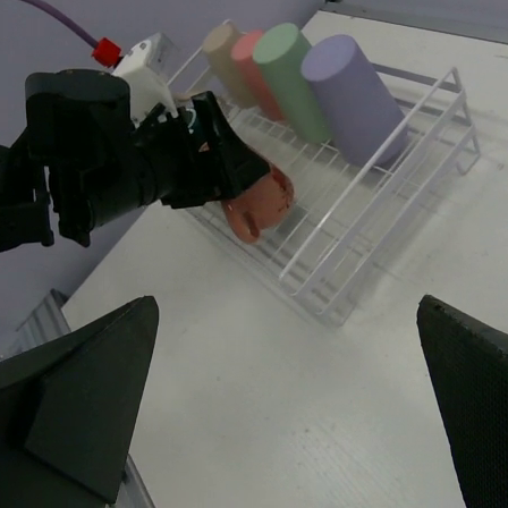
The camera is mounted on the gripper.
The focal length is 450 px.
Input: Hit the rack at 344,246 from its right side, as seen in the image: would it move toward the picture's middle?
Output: yes
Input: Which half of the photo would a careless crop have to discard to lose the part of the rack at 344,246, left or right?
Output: right
